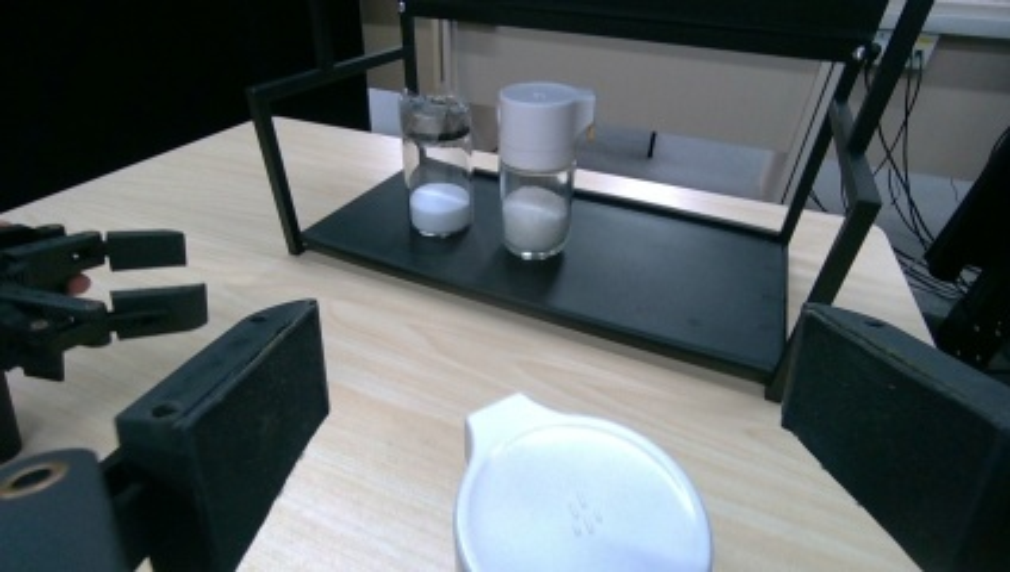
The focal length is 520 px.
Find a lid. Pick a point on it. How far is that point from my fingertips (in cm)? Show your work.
Where the fingertips would meet: pixel (545, 316), depth ≈ 11.2 cm
Lid: pixel (582, 501), depth ≈ 12.3 cm
Ahead = object depth - fingertip depth = 12.3 - 11.2 = 1.1 cm
Right of the fingertips ≈ 1.0 cm
Down from the fingertips ≈ 4.5 cm
Total distance = √(ahead² + right² + down²) = √(1.1² + 1.0² + 4.5²) = 4.7 cm
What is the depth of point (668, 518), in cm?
11.9
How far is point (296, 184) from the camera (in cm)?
56.7
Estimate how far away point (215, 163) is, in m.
0.608
